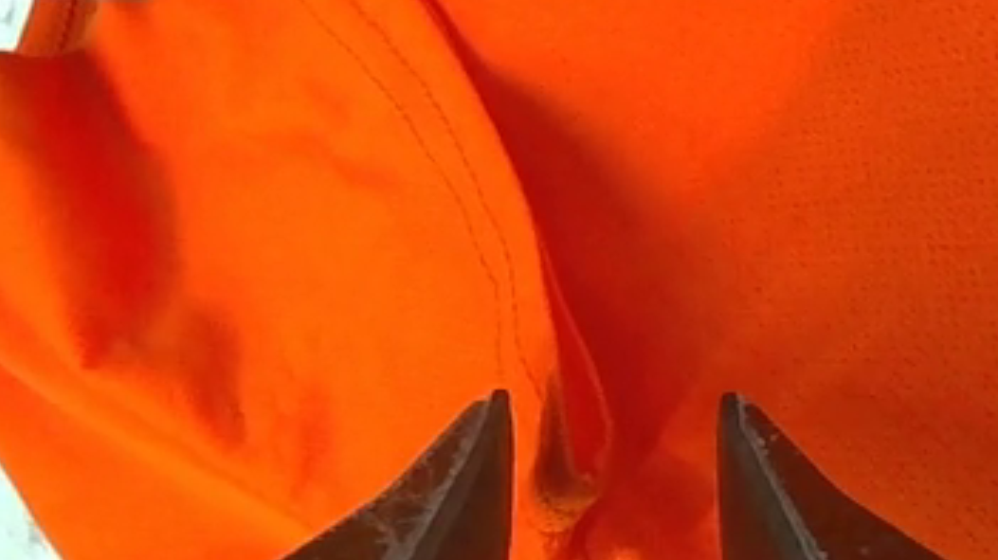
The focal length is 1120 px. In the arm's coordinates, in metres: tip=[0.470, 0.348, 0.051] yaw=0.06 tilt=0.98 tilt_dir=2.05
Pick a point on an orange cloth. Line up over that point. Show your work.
Orange cloth: pixel (709, 120)
Where the gripper would land: (693, 413)
Offset right in the image ≈ 0.003 m
Offset up in the image ≈ 0.045 m
Image right, in the arm's axes = (cos(yaw), sin(yaw)) = (cos(0.06), sin(0.06)) = (0.998, 0.060)
Image up, in the arm's axes = (-sin(yaw), cos(yaw)) = (-0.060, 0.998)
Move = offset right · image right + offset up · image up = 0.003 · (0.998, 0.060) + 0.045 · (-0.060, 0.998) = (0.000, 0.045) m
Target = tip + move = (0.470, 0.348) + (0.000, 0.045) = (0.470, 0.393) m
Length of the move = √(0.000² + 0.045²) = 0.045 m
Lined up before the move (within 0.02 m)? 0.045 ≥ 0.02, so no
